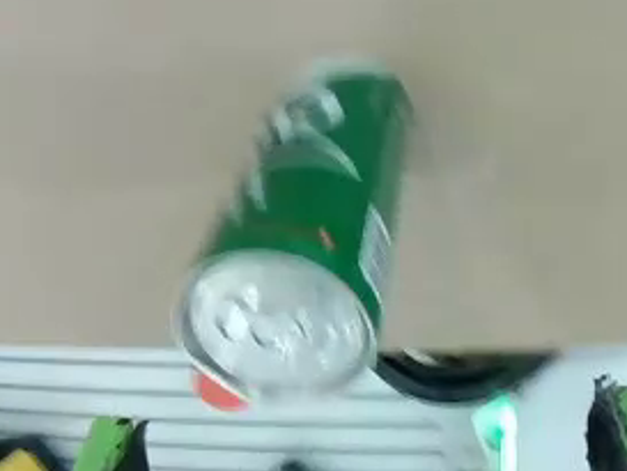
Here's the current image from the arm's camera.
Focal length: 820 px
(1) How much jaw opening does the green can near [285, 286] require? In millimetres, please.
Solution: Something like 47 mm.
